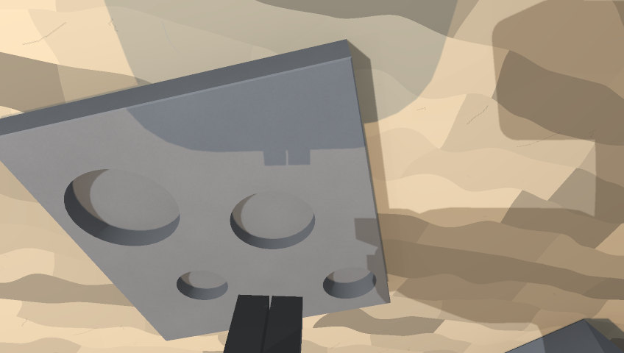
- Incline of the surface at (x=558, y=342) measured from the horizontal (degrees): 90
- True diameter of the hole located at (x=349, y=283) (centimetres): 2.6
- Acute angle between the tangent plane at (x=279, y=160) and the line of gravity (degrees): 90
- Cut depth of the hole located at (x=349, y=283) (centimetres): 0.9
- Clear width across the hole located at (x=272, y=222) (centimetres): 3.5
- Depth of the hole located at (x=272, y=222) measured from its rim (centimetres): 0.6
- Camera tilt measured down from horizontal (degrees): 49
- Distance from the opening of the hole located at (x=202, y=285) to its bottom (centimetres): 0.6
